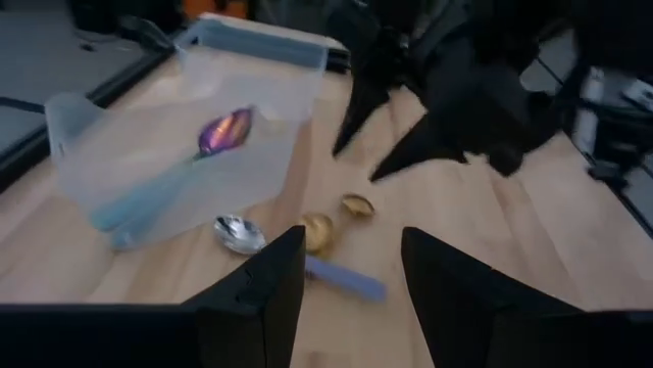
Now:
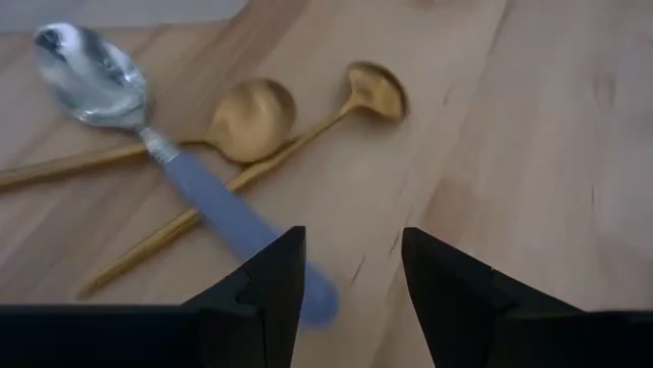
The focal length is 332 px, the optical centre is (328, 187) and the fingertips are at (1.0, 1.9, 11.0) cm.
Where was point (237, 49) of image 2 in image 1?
[287, 205]
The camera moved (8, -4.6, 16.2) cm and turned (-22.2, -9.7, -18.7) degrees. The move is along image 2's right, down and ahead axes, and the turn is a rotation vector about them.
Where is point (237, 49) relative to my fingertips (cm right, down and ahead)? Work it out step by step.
Match in image 1: (287, 205)
Lens distortion: small
With the camera's turn undone = (287, 205) rotated by (22.2, 9.7, 18.7) degrees = (360, 69)
Disparity in x = 360 - 237 = 123 px
Pixels from centre = 360 - 328 = 32 px
Depth = (focal length * move right - pixels from centre * move ahead) / disparity = (332 * 8 - 32 * 16.2) / 123 = (2656 - 518.4) / 123 = 2137.6 / 123 = 17.4 cm
Right of the camera = (x - centre x) * depth / focal length = (237 - 328) * 17.4 / 332 = -4.8 cm
Down from the camera = (y - centre y) * depth / focal length = (49 - 187) * 17.4 / 332 = -7.2 cm
Offset = (right, down, depth) - fingertips = (-4.8, -7.2, 17.4) - (1.0, 1.9, 11.0) = (-5.8, -9.1, 6.4) cm
If I closed now, would that point be between the fingertips? no
